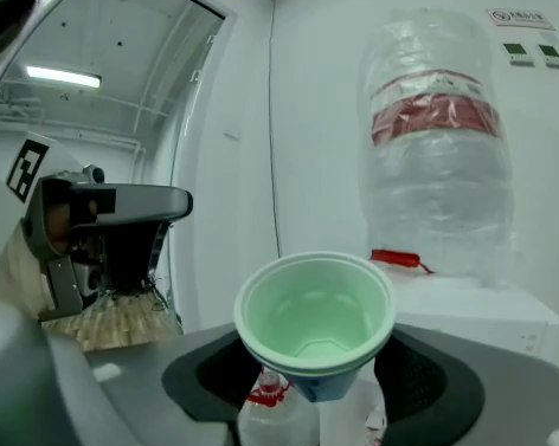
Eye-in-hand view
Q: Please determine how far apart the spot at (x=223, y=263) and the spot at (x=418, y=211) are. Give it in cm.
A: 80.1
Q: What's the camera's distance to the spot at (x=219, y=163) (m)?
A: 0.844
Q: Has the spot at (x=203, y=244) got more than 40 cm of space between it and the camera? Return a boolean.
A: true
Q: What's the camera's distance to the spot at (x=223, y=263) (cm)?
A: 82.5
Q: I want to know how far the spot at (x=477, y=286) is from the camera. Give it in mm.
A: 139
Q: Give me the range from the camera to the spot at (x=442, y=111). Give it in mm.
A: 145
